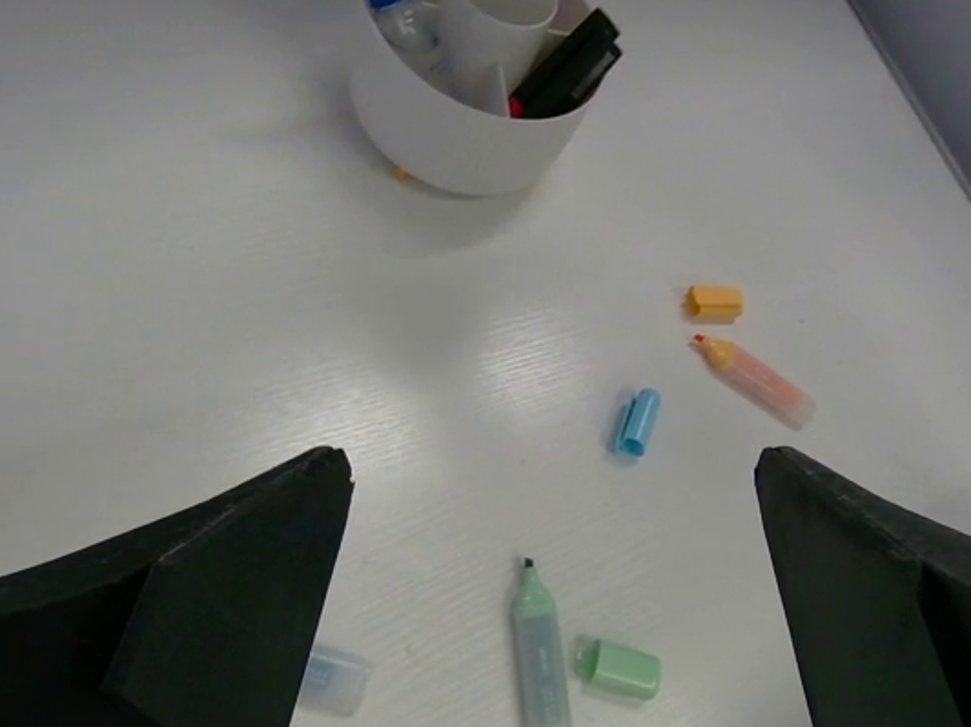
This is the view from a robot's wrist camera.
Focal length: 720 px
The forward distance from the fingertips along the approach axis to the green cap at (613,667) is 1.5 inches.
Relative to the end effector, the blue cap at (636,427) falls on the right.
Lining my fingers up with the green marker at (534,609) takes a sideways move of 0.7 inches to the left.
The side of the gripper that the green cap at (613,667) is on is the right.
